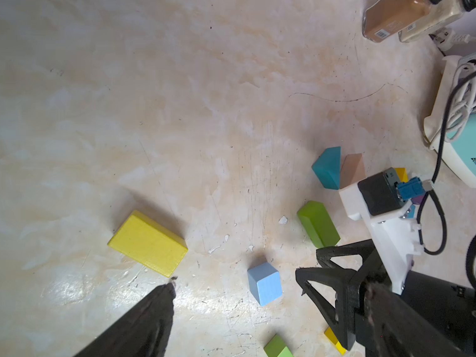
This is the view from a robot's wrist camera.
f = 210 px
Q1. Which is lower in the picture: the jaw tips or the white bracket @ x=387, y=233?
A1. In the picture, the jaw tips appear lower than the white bracket @ x=387, y=233.

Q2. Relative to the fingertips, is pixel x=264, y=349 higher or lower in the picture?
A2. In the picture, pixel x=264, y=349 appears lower than the fingertips.

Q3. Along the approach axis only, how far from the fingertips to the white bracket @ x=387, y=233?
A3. 7.7 centimeters forward.

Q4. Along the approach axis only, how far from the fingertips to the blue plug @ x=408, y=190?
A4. 9.2 centimeters forward.

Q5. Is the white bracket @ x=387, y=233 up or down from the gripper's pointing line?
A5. It's down.

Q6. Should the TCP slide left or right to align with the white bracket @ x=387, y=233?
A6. I'd say right.

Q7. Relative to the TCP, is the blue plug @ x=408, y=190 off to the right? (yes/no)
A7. Yes

